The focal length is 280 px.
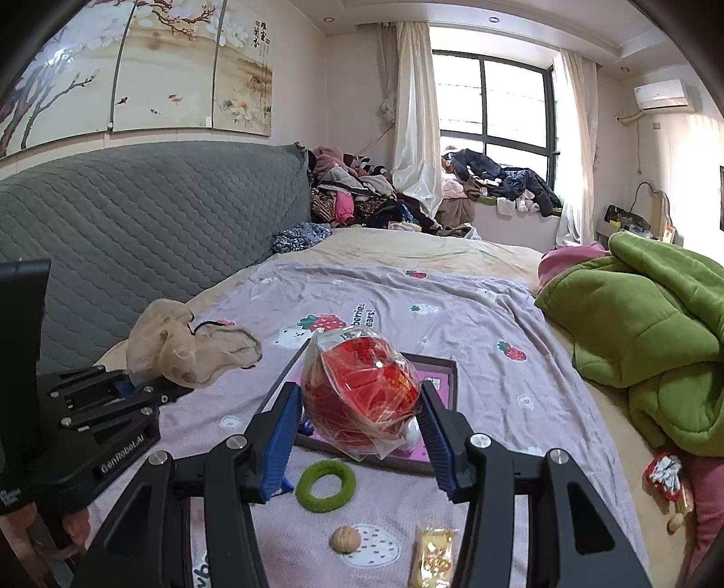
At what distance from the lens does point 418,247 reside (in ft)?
4.355

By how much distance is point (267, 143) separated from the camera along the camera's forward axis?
151.9cm

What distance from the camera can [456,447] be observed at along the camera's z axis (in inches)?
2.76

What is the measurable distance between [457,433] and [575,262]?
0.806m

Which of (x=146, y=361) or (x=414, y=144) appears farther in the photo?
(x=414, y=144)

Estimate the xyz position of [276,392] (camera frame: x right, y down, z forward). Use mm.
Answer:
(-153, 141, 483)

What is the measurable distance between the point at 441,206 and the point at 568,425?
7.825ft

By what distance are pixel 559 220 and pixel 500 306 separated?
2411 millimetres

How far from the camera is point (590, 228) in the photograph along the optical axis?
6.088 ft

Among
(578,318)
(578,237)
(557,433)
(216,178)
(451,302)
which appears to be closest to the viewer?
(557,433)

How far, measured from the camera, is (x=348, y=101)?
2.158m

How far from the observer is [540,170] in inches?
98.29

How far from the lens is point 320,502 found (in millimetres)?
280

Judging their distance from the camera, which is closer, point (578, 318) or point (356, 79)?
point (578, 318)

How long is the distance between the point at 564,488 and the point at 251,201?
4.515 ft

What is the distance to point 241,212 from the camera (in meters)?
1.101

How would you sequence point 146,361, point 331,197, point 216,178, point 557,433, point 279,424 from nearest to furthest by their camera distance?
point 279,424 → point 146,361 → point 557,433 → point 216,178 → point 331,197

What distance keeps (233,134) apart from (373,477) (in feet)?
5.516

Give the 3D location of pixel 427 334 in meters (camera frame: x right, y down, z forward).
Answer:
(0.156, 0.043, 0.623)

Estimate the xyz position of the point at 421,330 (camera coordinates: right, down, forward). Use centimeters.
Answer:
(14.4, 3.3, 64.1)

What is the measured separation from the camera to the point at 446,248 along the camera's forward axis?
4.312 ft

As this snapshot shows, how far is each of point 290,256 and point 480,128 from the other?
293.3 cm

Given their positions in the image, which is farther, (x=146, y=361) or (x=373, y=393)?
(x=146, y=361)
